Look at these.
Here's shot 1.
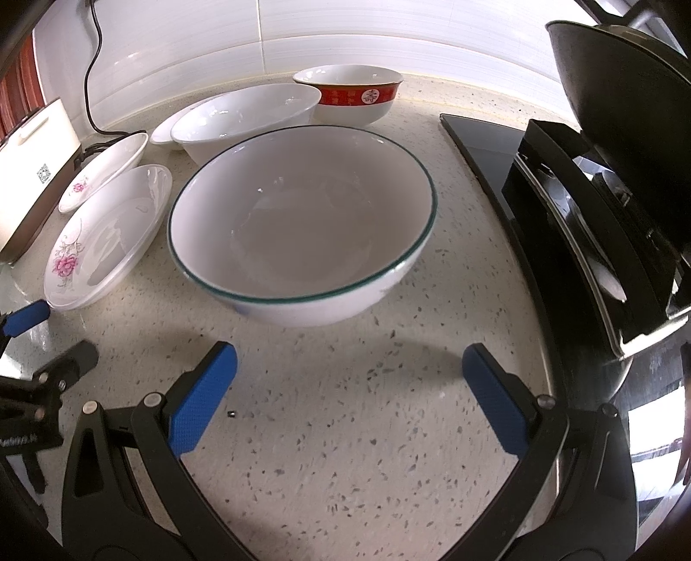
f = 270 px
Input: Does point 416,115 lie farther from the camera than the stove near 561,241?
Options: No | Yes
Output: Yes
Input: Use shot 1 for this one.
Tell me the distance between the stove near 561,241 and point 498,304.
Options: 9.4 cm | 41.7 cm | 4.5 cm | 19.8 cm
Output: 9.4 cm
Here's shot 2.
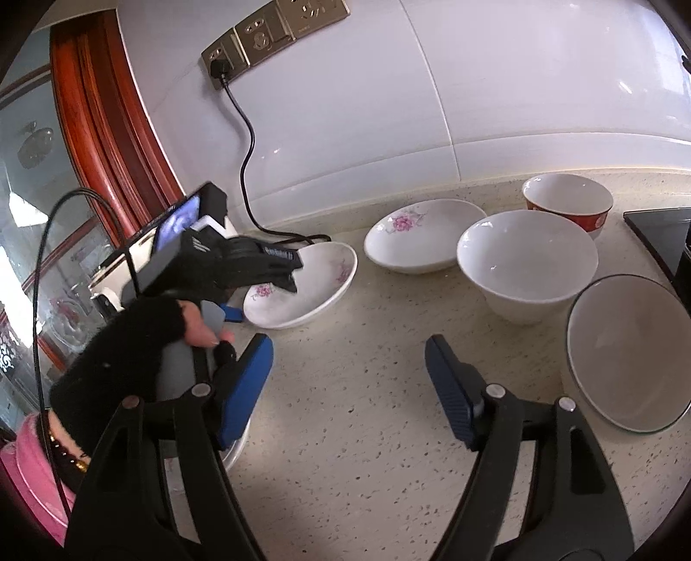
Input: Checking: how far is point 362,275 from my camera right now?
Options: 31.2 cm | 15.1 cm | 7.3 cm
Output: 31.2 cm
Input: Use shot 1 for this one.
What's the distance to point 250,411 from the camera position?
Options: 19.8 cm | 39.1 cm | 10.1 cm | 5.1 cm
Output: 10.1 cm
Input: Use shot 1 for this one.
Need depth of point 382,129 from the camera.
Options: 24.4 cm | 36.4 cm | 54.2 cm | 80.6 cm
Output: 24.4 cm
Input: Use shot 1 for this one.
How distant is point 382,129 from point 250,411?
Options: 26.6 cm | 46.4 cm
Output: 26.6 cm
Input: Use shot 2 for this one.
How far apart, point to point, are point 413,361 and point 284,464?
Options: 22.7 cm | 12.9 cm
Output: 12.9 cm
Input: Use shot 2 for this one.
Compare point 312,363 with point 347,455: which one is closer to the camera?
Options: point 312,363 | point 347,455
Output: point 347,455
